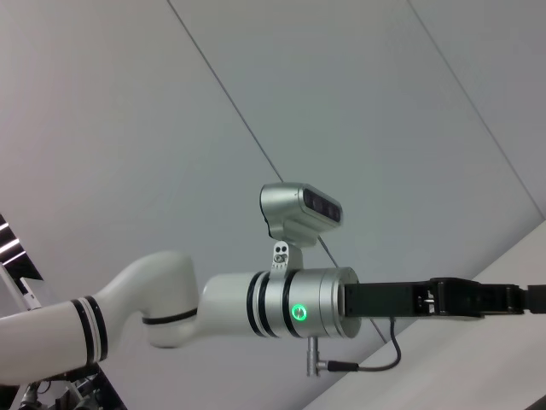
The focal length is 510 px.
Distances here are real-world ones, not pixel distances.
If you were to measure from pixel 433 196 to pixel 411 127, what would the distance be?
13.1cm

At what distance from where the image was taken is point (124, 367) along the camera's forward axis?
809 mm

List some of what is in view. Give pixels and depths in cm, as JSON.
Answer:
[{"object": "gray wall", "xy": [171, 127], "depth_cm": 85.6}]

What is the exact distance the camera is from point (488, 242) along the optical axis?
96.3 cm

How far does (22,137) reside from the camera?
81.2 centimetres

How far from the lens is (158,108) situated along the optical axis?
0.852 metres

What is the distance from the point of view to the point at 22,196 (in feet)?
2.661

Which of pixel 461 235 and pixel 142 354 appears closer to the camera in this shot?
pixel 142 354

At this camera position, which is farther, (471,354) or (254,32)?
(254,32)

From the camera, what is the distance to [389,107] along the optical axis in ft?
3.087

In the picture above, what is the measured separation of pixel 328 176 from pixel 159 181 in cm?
29.0

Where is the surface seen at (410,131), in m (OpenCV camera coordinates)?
(0.243, -0.138, 0.947)

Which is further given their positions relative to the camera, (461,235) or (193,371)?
(461,235)

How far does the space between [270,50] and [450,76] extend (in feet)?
1.122

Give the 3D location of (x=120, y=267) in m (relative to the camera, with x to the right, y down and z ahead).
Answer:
(-0.251, 0.096, 0.829)

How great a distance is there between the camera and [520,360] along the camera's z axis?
22.66 inches

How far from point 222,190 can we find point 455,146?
44.2 cm

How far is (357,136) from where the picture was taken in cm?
92.5
